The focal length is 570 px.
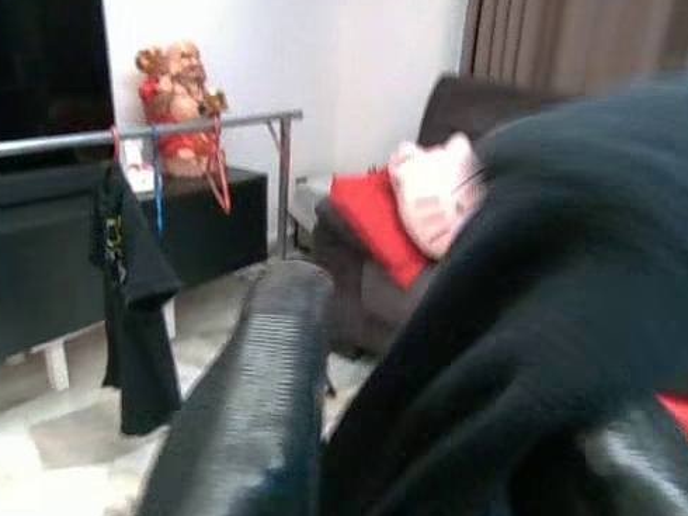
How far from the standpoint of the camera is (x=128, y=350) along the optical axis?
3.555ft

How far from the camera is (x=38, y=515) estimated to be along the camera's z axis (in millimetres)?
1150

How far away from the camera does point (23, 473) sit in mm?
1245

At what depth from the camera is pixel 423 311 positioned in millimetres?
81

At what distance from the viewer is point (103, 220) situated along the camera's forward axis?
1.08 meters

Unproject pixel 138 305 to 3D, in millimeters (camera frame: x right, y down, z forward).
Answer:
(-376, 87, 1053)

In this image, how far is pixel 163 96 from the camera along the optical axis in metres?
1.66

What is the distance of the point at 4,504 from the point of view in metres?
1.17

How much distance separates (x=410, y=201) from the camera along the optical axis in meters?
1.44

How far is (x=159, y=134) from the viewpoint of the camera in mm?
1225
